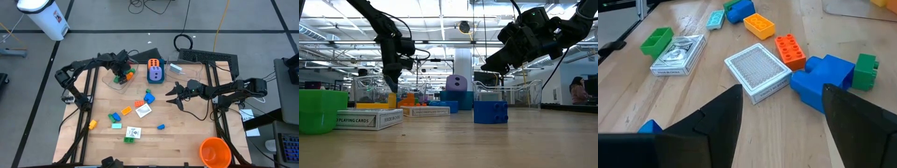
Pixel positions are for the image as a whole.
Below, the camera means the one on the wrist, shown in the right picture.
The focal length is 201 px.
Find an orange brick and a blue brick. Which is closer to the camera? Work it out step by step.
Orange brick: at (789, 50), depth: about 30.1 cm
Blue brick: at (823, 78), depth: about 23.3 cm
Compare the depths: 23.3 < 30.1
Closer: blue brick
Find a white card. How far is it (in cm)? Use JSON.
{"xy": [756, 70], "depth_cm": 28.4}
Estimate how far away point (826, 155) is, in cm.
19.7
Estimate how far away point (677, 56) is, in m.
0.344
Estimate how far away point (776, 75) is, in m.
0.269
